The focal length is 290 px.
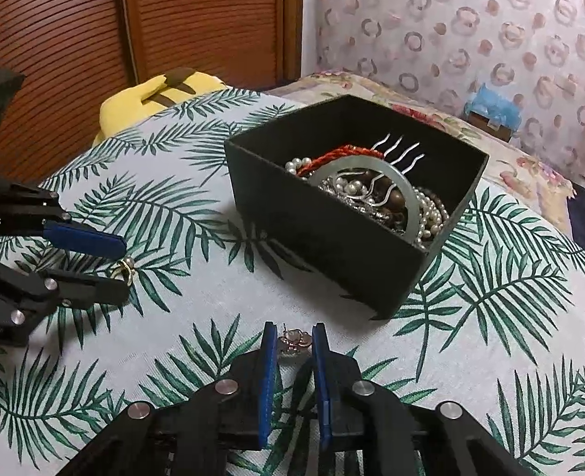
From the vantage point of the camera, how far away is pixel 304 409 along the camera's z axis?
11.2 centimetres

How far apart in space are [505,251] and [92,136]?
1002 millimetres

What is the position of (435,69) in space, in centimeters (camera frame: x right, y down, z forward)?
(95.2, -116.6, 151.8)

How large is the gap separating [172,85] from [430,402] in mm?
777

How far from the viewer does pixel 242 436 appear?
0.195ft

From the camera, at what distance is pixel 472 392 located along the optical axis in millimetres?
110

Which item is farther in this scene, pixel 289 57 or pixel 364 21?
pixel 364 21

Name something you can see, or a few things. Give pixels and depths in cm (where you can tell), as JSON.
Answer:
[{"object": "small pink flower earring", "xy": [294, 343], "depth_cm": 12.8}, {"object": "black box", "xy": [319, 237], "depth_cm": 14.5}, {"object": "pale green bangle", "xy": [410, 209]}, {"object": "red cord bracelet", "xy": [332, 155]}, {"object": "yellow plush toy", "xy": [155, 92], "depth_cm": 58.6}]

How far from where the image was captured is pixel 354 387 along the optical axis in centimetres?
7.5

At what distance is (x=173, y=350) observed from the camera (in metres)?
0.131

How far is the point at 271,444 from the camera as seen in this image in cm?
10.1

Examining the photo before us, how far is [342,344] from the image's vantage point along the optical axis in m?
0.134

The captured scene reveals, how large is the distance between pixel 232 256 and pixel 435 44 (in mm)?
2047

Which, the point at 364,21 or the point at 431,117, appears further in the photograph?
the point at 364,21

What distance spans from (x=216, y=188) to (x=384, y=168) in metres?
0.130

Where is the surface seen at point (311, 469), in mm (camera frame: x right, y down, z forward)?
(8, 98, 92)

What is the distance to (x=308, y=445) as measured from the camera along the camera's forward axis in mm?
100

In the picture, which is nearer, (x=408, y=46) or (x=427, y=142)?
(x=427, y=142)
